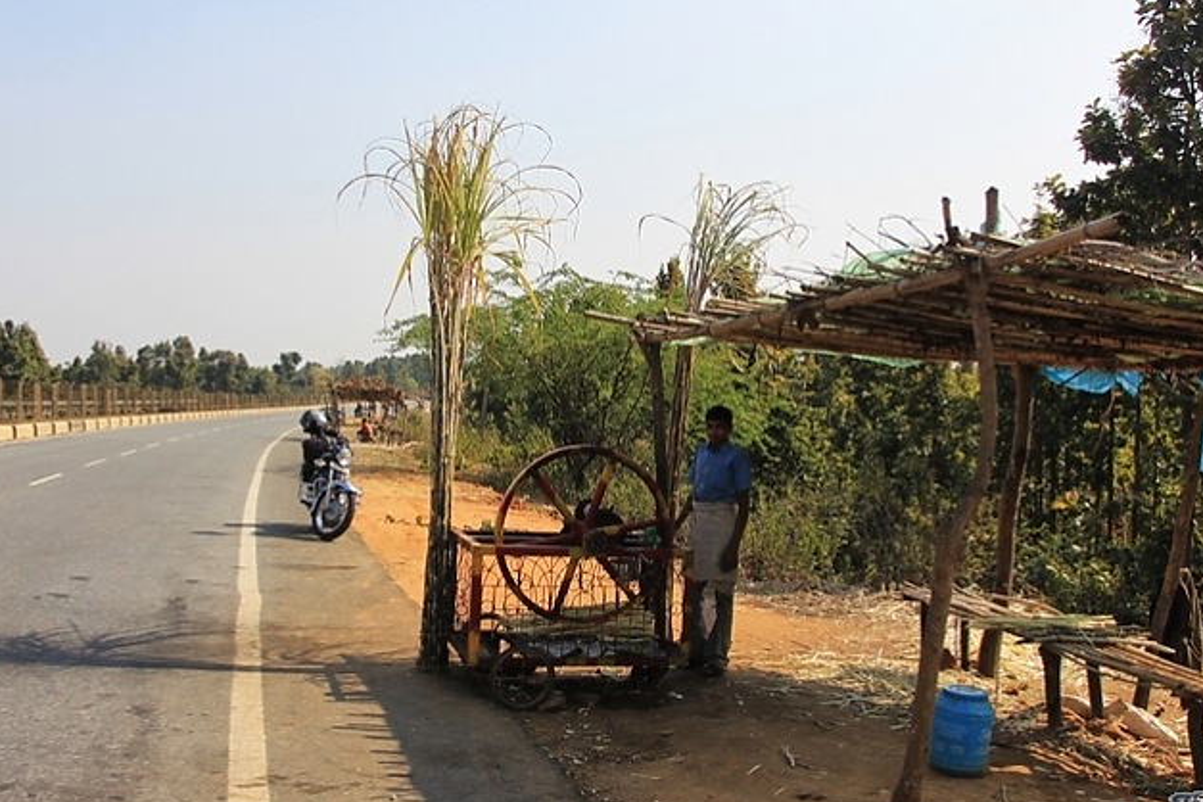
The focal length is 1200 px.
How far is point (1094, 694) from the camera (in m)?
7.016
